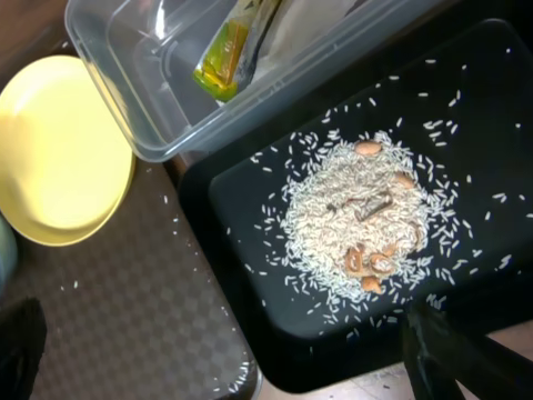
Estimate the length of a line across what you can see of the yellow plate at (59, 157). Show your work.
True span: about 18.1 cm
Opposite edges: (10, 81), (95, 231)
Apparent span = sqrt((95 - 10)^2 + (231 - 81)^2) = 172 px
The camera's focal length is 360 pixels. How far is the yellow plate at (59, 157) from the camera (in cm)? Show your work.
Distance = focal length * true span / apparent span = 360 * 18.1 / 172 = 37.9 cm
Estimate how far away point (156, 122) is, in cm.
28.7
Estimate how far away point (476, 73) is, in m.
0.24
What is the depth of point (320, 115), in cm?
27.9
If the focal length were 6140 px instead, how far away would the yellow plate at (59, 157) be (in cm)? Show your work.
Distance = focal length * true span / apparent span = 6140 * 18.1 / 172 = 646.1 cm
